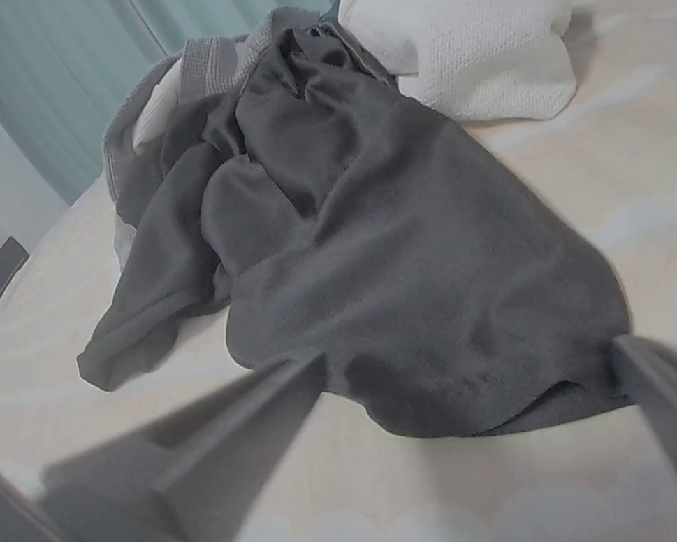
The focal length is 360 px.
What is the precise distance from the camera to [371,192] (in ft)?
0.534

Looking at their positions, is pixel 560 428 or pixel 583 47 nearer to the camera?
pixel 560 428

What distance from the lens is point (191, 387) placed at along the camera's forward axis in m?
0.195

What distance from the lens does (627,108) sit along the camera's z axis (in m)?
0.116

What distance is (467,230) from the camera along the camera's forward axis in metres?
0.123

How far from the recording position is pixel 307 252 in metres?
0.168

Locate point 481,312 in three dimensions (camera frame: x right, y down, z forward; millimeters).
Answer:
(42, 14, 107)

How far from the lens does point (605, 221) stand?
0.329 ft

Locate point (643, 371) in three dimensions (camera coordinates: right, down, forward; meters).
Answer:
(0.066, 0.028, 0.065)

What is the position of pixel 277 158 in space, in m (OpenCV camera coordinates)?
(-0.034, -0.058, 0.192)

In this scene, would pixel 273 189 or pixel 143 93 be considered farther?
pixel 143 93

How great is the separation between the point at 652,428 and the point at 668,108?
5.20 inches

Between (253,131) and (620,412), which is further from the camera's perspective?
(253,131)

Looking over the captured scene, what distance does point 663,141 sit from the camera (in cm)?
9.6

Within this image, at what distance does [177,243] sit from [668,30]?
325 mm

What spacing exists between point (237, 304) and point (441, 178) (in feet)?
0.359

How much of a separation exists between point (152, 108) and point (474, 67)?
239mm

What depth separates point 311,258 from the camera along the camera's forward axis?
164 mm

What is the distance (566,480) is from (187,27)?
186.8cm

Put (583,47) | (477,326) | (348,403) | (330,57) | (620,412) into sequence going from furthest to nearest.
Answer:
1. (330,57)
2. (583,47)
3. (348,403)
4. (477,326)
5. (620,412)

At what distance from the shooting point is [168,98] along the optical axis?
26.1cm

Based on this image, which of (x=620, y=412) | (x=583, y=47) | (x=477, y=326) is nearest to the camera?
(x=620, y=412)

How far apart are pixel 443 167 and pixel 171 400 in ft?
0.604
